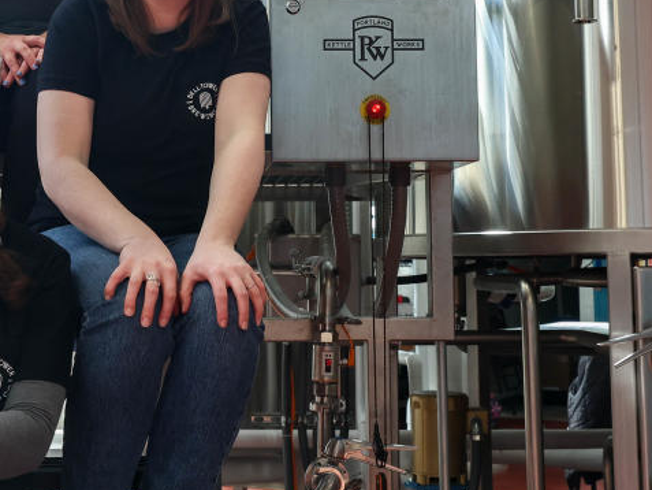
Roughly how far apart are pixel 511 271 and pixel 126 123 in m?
1.47

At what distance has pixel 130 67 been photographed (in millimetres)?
2080

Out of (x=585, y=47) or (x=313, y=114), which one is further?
(x=585, y=47)

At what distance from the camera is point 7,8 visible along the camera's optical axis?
8.24 feet

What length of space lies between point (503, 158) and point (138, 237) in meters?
1.26

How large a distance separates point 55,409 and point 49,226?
45cm

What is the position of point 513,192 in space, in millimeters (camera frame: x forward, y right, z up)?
(2889, 419, 121)

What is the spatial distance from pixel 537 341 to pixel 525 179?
0.37 meters

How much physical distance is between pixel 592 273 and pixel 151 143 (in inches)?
52.1

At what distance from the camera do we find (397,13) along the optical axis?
231cm

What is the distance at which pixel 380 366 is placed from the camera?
2.31 m

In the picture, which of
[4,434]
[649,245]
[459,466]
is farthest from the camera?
[459,466]

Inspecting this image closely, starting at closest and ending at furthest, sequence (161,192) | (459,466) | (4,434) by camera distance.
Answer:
(4,434) → (161,192) → (459,466)

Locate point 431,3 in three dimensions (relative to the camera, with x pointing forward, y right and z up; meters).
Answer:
(2.31, 0.19, 0.44)

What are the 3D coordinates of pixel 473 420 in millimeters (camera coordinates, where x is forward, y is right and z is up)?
(3385, 380, -453)

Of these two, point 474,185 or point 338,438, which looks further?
point 474,185

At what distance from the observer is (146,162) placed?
207 centimetres

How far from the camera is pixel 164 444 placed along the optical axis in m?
1.82

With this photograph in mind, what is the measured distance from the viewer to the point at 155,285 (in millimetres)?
1783

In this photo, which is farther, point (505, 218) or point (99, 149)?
point (505, 218)

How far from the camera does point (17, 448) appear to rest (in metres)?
1.65

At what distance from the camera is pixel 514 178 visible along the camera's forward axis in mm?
2885

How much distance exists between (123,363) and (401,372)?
3.88 meters
